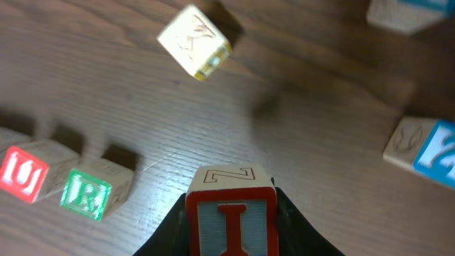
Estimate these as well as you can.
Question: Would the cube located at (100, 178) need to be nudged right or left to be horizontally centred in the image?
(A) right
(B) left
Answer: (A)

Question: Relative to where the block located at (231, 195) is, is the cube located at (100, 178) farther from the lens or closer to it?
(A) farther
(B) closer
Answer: (A)

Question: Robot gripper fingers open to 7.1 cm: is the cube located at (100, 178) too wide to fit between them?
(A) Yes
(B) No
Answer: (B)

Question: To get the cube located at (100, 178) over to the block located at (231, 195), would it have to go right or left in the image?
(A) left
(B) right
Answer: (B)

